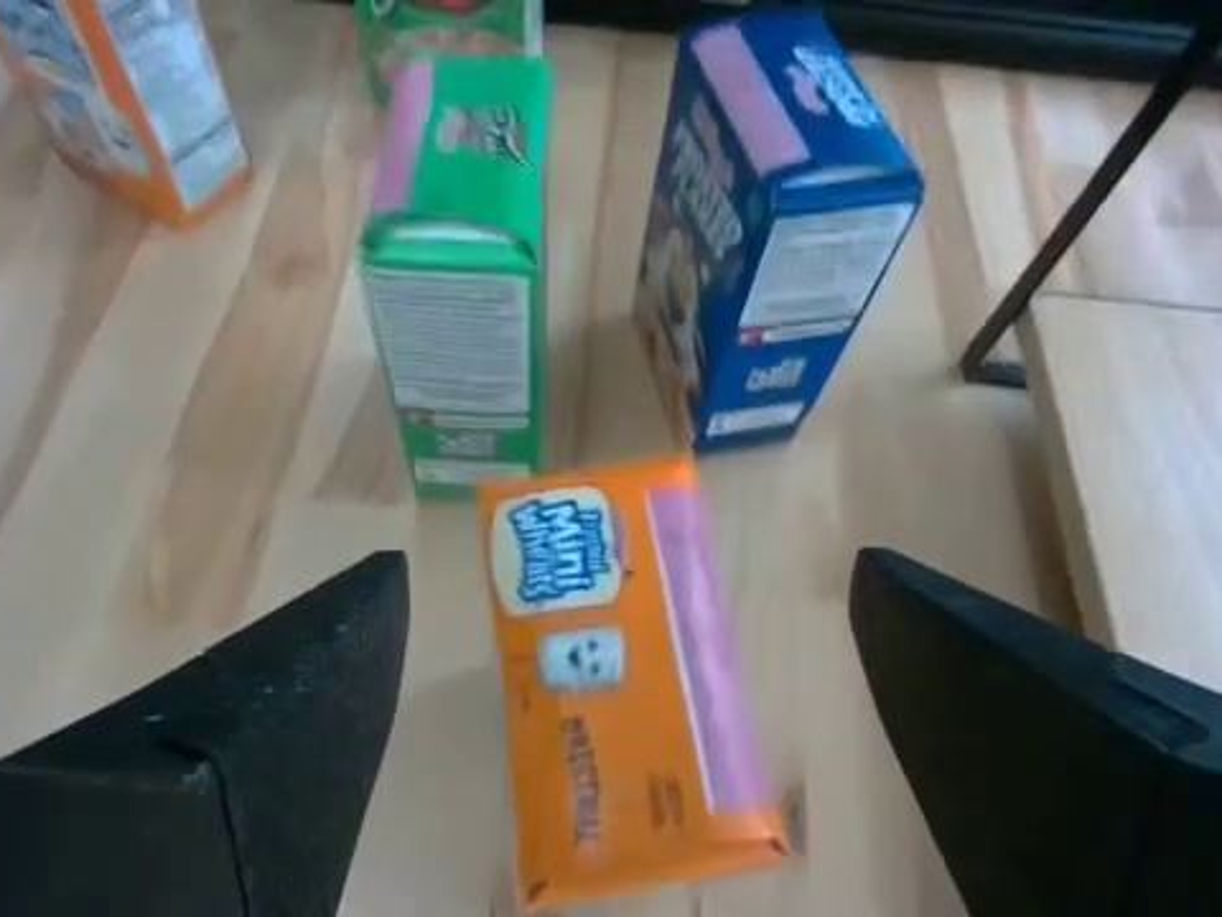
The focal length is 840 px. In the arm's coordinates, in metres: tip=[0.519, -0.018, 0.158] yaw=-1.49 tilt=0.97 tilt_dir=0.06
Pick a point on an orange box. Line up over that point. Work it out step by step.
Orange box: at (609, 668)
Spot straight below the gripper: (636, 674)
Gap right in the image: about -0.005 m
Gap up in the image: about 0.001 m
Image right, in the arm's axes = (cos(yaw), sin(yaw)) = (cos(-1.49), sin(-1.49)) = (0.081, -0.997)
Image up, in the arm's axes = (-sin(yaw), cos(yaw)) = (0.997, 0.081)
Move = gap right * image right + gap up * image up = -0.005 * (0.081, -0.997) + 0.001 * (0.997, 0.081) = (0.001, 0.005) m
Target = tip + move = (0.519, -0.018) + (0.001, 0.005) = (0.520, -0.013) m
Length of the move = sqrt(0.001^2 + 0.005^2) = 0.005 m
Lined up already (within 0.02 m)? 0.005 < 0.02, so yes
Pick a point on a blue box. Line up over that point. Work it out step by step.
Blue box: at (775, 230)
Spot straight below the gripper: (636, 674)
Gap right in the image: about 0.038 m
Gap up in the image: about 0.113 m
Image right, in the arm's axes = (cos(yaw), sin(yaw)) = (cos(-1.49), sin(-1.49)) = (0.081, -0.997)
Image up, in the arm's axes = (-sin(yaw), cos(yaw)) = (0.997, 0.081)
Move = gap right * image right + gap up * image up = 0.038 * (0.081, -0.997) + 0.113 * (0.997, 0.081) = (0.116, -0.029) m
Target = tip + move = (0.519, -0.018) + (0.116, -0.029) = (0.635, -0.047) m
Length of the move = sqrt(0.116^2 + (-0.029)^2) = 0.120 m
Lined up already (within 0.02 m)? 0.120 >= 0.02, so no
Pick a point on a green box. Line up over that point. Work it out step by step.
Green box: at (451, 301)
Spot straight below the gripper: (636, 674)
Gap right in the image: about -0.039 m
Gap up in the image: about 0.091 m
Image right, in the arm's axes = (cos(yaw), sin(yaw)) = (cos(-1.49), sin(-1.49)) = (0.081, -0.997)
Image up, in the arm's axes = (-sin(yaw), cos(yaw)) = (0.997, 0.081)
Move = gap right * image right + gap up * image up = -0.039 * (0.081, -0.997) + 0.091 * (0.997, 0.081) = (0.088, 0.046) m
Target = tip + move = (0.519, -0.018) + (0.088, 0.046) = (0.607, 0.028) m
Length of the move = sqrt(0.088^2 + 0.046^2) = 0.099 m
Lined up already (within 0.02 m)? 0.099 >= 0.02, so no
